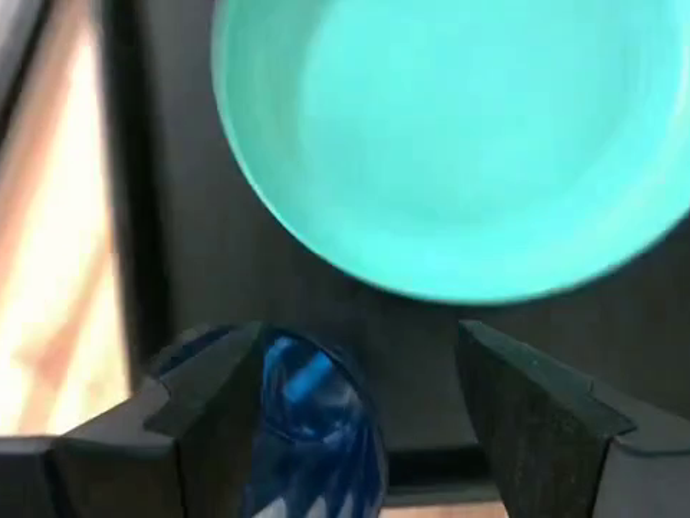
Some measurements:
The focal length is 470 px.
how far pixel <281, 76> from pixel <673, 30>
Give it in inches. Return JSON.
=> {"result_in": 7.9}
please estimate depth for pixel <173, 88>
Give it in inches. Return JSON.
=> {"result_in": 10.9}
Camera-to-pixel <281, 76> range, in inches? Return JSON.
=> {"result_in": 10.2}
